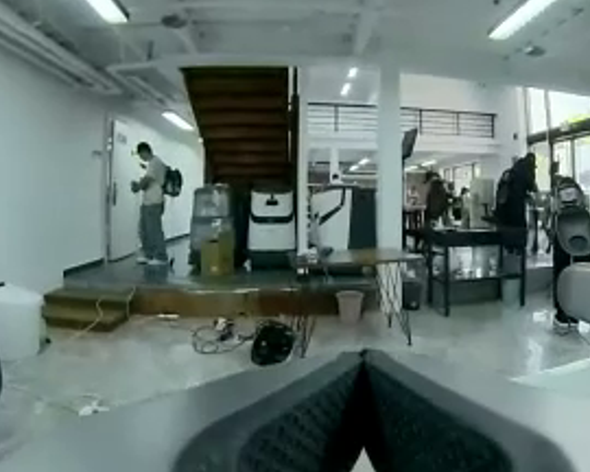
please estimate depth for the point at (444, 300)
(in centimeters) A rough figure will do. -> 319 centimeters
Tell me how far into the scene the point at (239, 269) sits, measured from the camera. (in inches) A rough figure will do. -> 166 inches
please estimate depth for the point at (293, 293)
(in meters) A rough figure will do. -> 3.42 meters
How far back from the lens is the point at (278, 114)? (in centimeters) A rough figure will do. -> 421 centimeters
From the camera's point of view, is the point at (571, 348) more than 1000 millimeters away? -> Yes
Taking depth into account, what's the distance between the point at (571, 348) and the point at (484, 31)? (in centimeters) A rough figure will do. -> 310 centimeters
